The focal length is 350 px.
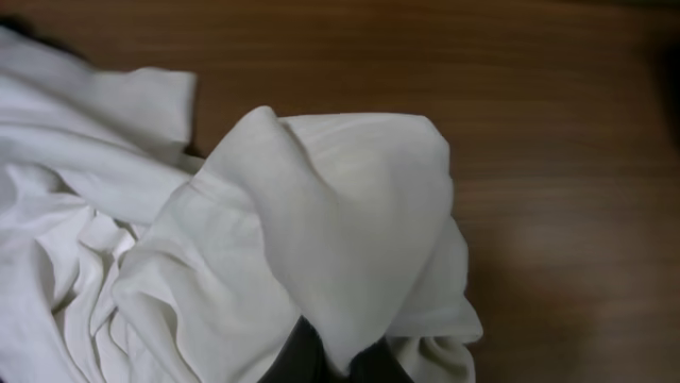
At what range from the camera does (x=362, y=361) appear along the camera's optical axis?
0.061 m

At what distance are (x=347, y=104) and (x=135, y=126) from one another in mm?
198

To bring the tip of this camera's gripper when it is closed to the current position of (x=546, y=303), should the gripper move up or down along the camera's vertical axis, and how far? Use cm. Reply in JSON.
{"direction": "down", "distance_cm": 7.9}

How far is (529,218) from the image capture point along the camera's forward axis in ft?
1.182

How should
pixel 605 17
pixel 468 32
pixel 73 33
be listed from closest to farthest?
pixel 73 33 → pixel 468 32 → pixel 605 17

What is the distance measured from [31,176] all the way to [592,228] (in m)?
0.534

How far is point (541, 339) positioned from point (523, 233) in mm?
105

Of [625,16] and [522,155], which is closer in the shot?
[522,155]

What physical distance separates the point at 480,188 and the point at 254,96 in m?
0.247

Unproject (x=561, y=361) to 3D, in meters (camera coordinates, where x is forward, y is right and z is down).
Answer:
(0.337, 0.219, 0.167)

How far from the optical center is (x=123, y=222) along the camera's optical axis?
0.905ft

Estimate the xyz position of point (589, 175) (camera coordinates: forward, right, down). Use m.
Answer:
(0.384, 0.280, -0.019)

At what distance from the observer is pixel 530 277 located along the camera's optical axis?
348 millimetres

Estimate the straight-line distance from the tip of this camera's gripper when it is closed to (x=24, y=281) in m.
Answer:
0.284

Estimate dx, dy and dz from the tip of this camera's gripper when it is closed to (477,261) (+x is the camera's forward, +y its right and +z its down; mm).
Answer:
(246, 137, 35)

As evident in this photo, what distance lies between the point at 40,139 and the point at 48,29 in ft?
0.388

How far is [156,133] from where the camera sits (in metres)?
0.309

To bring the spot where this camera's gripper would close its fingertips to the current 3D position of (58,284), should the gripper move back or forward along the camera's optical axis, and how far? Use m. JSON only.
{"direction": "forward", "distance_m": 0.170}

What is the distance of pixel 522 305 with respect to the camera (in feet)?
1.118

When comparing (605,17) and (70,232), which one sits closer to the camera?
(70,232)

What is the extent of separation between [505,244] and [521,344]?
9.7cm

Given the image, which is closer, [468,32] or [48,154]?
[48,154]

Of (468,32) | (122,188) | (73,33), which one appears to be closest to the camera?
(122,188)

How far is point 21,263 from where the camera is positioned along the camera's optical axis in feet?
0.844

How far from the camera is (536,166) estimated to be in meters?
0.374

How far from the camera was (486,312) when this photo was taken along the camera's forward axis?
1.092 ft

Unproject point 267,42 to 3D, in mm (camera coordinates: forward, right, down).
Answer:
(347, -74, -151)
